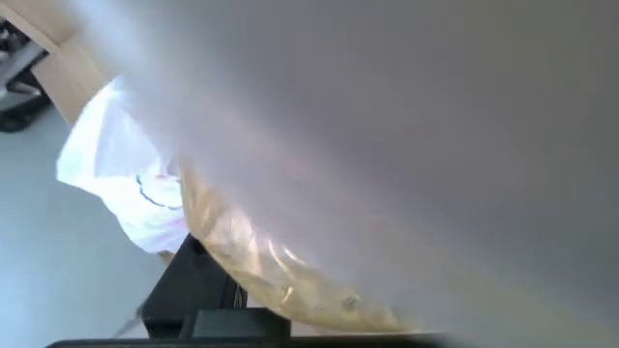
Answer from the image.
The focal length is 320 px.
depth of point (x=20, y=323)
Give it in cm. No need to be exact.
roughly 117cm
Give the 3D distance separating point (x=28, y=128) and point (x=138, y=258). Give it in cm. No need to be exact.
roughly 105cm
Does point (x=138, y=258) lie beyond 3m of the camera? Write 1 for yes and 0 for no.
0
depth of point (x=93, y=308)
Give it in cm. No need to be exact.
roughly 115cm
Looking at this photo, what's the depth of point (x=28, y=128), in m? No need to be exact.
roughly 1.62m
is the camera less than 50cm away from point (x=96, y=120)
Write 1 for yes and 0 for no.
1
